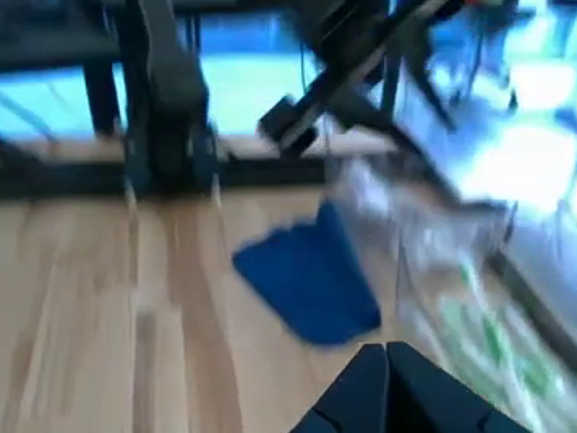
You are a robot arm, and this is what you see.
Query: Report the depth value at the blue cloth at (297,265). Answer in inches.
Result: about 23.8 inches
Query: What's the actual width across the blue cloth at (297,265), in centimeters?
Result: about 11.0 centimeters
